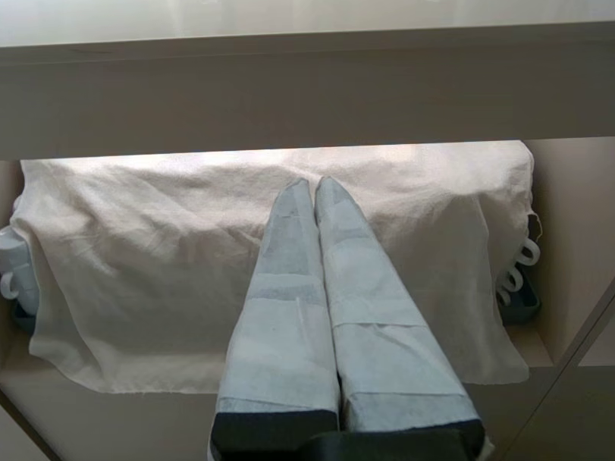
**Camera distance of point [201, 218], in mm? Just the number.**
679

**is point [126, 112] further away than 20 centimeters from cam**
Yes.

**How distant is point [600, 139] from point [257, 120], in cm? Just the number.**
43.2

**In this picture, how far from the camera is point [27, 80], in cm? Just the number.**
36.7

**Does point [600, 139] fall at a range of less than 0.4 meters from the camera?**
No.

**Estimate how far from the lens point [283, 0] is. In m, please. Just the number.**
0.404

